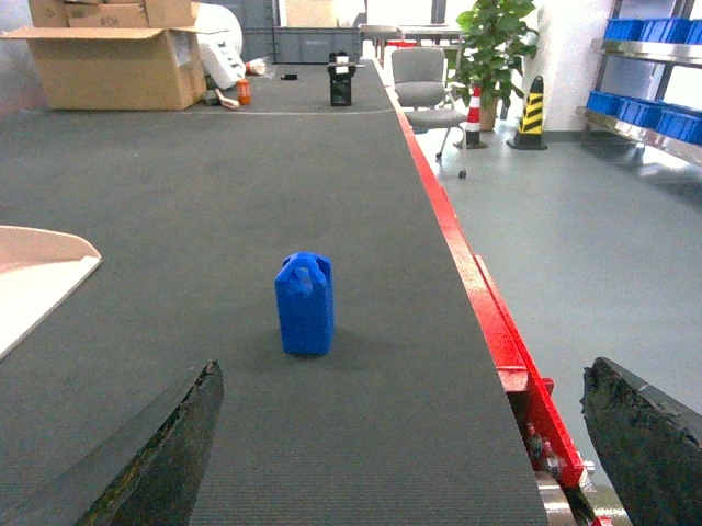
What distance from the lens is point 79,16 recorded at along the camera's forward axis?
136.7 centimetres

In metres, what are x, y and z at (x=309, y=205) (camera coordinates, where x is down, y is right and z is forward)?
(-0.117, -0.083, 0.763)

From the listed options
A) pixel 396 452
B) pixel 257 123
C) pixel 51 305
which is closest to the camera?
pixel 396 452

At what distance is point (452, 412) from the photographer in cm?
35.8

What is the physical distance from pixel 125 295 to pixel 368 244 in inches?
12.41

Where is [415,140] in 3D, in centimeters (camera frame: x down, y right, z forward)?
(-33.1, 14.4, 109.8)

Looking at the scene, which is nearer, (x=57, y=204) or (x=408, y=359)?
(x=408, y=359)

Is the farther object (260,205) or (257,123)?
(257,123)

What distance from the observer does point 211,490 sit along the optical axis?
30.3 cm

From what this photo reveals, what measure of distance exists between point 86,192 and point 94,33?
2.687 feet

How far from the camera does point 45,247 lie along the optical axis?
0.559 m

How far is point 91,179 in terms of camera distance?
88.3 cm

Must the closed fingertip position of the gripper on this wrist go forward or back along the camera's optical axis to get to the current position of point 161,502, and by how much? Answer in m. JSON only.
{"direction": "back", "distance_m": 0.028}

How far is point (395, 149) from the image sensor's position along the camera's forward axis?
3.468 feet

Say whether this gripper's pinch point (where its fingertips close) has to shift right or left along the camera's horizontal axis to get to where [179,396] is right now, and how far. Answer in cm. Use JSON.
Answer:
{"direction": "left", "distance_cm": 4.2}

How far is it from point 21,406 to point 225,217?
412 mm

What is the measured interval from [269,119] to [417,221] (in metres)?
0.840

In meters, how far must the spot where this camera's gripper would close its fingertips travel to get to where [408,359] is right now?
0.319

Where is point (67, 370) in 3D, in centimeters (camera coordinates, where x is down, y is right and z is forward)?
(9.1, -26.8, 40.4)

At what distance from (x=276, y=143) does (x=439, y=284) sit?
2.428 feet

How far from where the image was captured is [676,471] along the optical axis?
73 mm

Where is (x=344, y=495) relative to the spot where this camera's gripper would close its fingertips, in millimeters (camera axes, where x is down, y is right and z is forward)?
(130, -18, 198)

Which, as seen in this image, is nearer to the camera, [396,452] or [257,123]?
[396,452]

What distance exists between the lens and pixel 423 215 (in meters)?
0.720

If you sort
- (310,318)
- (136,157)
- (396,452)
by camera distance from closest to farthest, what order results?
(396,452), (310,318), (136,157)

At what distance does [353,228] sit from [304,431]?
1.271 ft

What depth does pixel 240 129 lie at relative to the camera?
1.231 meters
